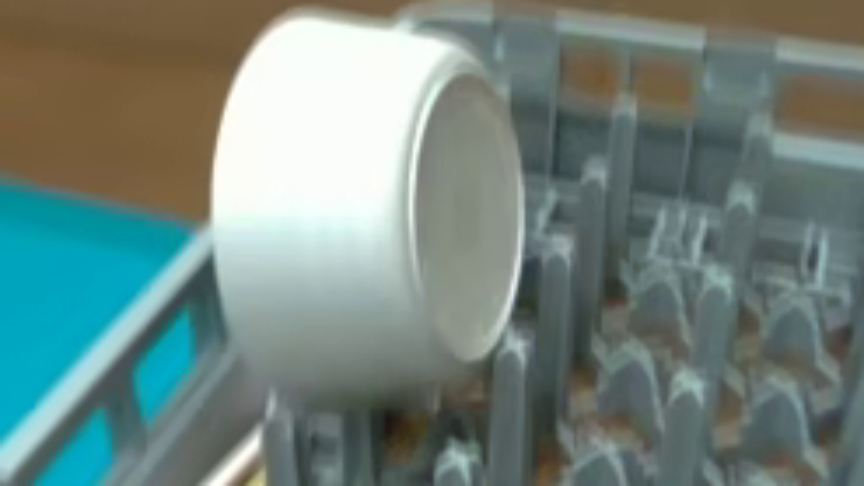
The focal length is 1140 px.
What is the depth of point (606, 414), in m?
0.431
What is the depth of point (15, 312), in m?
0.514
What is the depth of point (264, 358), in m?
0.304
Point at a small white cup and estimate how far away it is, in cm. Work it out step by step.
Location: (365, 145)
Edges: (369, 22), (369, 400)
Span in pixels = 400 - 22 = 378 px
Actual span: about 10.3 cm
Depth = focal length * actual span / span in pixels = 1140 * 10.3 / 378 = 31.1 cm
